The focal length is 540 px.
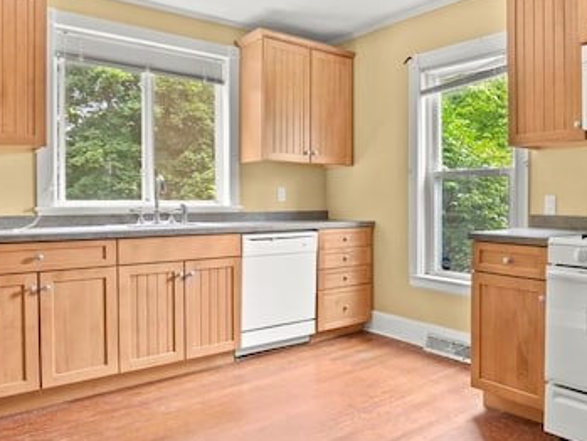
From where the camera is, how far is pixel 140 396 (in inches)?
128

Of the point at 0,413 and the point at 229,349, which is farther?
the point at 229,349

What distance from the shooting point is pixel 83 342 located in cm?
317

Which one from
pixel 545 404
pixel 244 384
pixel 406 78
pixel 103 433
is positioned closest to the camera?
pixel 545 404

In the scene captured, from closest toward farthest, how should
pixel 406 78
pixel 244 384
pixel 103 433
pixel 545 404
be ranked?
pixel 545 404 < pixel 103 433 < pixel 244 384 < pixel 406 78

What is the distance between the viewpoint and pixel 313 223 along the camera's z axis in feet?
14.0

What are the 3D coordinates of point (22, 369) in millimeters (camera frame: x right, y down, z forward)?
(-1334, 740, 3024)

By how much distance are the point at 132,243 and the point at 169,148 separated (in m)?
1.05

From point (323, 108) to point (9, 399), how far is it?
9.08ft

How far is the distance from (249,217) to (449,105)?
1.80 metres

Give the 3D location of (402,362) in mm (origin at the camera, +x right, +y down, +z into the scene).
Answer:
(734, 936, 3541)

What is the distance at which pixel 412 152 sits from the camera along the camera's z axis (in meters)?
3.89

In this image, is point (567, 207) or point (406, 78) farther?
point (406, 78)

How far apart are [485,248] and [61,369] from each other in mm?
2316

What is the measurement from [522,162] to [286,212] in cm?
209

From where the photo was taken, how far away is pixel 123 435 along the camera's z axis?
275 centimetres

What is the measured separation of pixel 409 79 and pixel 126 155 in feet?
6.86

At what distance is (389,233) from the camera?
4.19 metres

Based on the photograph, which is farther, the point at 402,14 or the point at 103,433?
the point at 402,14

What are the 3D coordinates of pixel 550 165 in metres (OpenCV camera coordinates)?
(1.51, -0.32, 2.96)

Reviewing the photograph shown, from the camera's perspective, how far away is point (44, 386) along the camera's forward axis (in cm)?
308

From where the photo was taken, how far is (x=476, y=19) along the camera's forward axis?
11.1 ft

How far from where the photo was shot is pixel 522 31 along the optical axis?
9.03 feet
